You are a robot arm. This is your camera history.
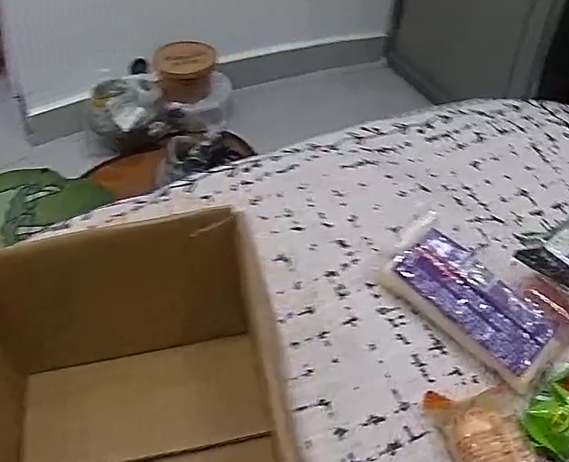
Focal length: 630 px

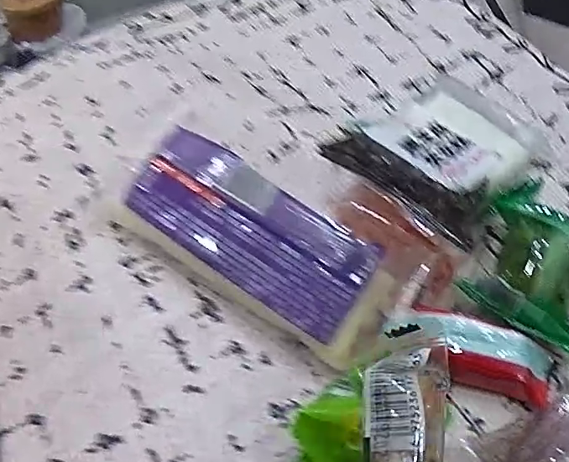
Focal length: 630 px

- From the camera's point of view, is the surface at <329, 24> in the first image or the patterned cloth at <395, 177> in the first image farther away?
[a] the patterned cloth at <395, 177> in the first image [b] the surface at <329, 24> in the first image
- b
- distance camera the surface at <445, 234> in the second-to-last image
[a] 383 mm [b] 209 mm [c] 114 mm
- a
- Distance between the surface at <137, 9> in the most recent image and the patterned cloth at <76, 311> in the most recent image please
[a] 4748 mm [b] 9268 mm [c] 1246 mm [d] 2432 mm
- c
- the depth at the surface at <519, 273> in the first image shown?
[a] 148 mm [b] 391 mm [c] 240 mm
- b
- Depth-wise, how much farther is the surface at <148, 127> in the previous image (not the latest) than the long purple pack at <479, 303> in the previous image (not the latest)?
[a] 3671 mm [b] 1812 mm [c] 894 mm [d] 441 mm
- c
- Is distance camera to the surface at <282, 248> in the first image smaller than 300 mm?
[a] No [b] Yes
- a
